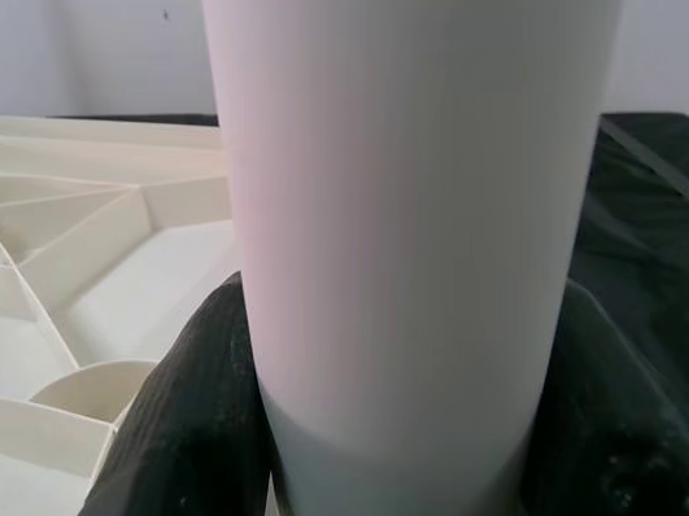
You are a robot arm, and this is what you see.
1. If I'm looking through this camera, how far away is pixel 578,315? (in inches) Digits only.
2.6
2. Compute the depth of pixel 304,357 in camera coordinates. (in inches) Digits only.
2.2
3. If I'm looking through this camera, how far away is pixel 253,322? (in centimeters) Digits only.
6.0
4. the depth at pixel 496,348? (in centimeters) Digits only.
5.4
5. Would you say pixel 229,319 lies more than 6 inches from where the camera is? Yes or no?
No.
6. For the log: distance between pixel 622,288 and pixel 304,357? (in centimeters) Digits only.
25.7
